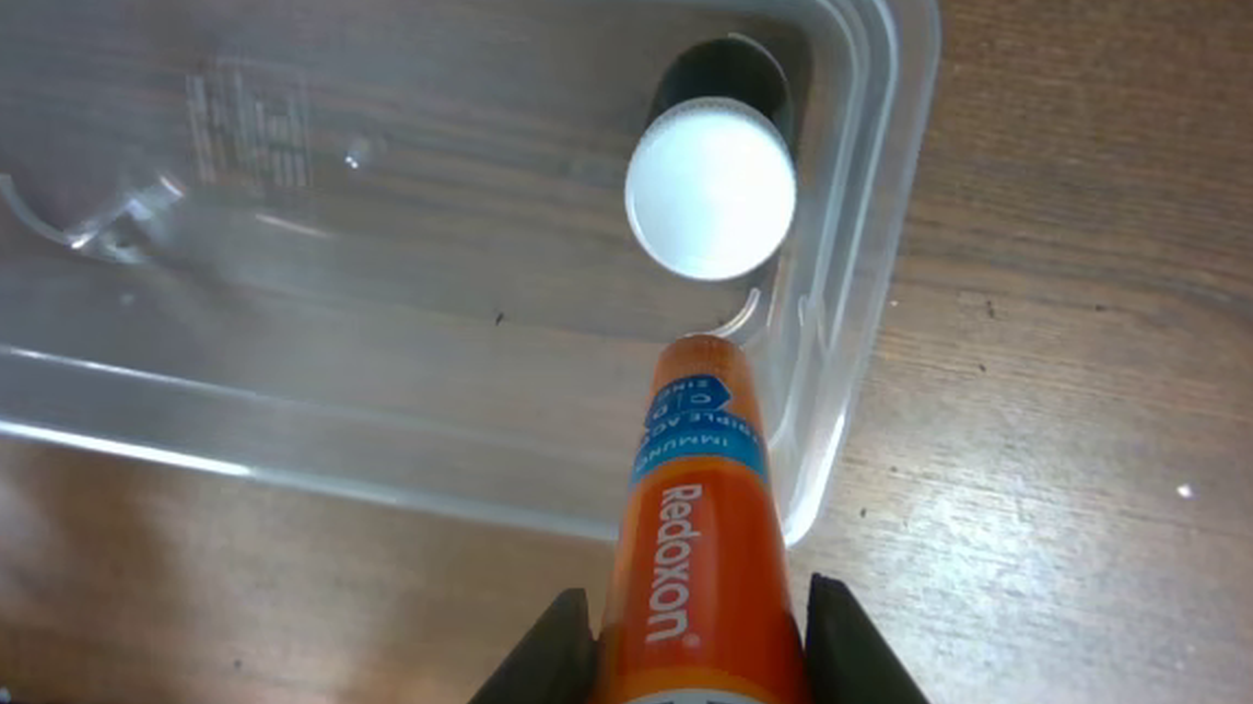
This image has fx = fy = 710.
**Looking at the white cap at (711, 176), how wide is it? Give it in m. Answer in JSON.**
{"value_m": 0.028}

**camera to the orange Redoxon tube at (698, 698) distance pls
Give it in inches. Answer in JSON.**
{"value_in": 2.8}

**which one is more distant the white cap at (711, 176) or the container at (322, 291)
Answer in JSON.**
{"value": "container"}

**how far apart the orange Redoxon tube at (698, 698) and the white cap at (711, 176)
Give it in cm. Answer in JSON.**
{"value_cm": 8.1}

